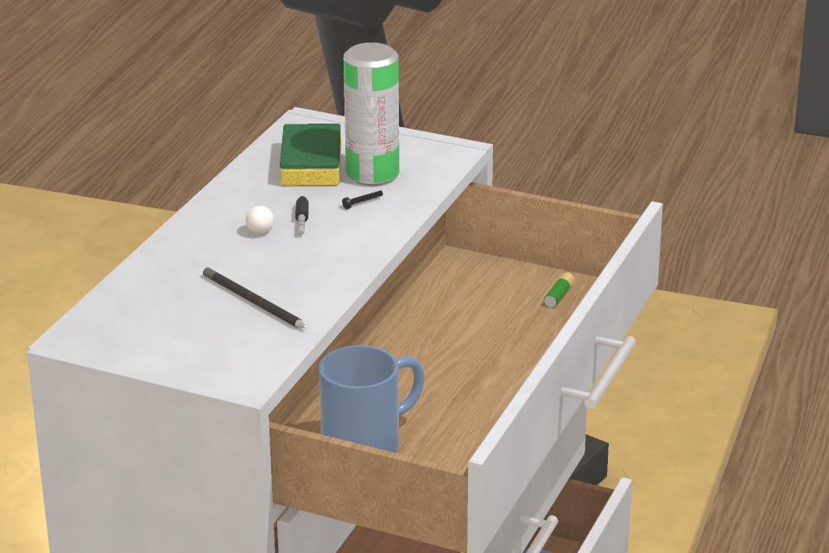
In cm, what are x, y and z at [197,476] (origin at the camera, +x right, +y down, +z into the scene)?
(-18.7, 17.2, 183.7)

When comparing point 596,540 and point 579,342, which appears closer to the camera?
point 579,342

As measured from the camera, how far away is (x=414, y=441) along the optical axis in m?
1.93

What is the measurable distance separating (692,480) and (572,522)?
0.21 meters

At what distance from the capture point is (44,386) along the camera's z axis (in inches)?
73.25

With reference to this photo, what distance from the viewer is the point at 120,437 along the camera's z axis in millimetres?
1853

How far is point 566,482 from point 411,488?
56.6cm

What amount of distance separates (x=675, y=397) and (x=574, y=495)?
0.35m

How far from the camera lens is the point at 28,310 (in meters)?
2.81

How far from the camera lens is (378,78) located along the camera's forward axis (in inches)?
80.72

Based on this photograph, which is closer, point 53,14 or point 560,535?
point 560,535

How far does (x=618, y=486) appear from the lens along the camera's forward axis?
2.28 metres

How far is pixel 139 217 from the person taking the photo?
3032 mm

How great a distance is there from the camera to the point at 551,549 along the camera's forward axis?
2337mm

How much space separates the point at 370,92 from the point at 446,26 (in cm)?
338.6

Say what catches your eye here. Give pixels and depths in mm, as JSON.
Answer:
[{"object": "plug", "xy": [301, 213], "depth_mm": 2043}, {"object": "sponge", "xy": [310, 155], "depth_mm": 2114}]

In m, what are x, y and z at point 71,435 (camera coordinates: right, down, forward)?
(-0.301, 0.140, 1.876)

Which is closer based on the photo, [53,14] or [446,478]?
[446,478]
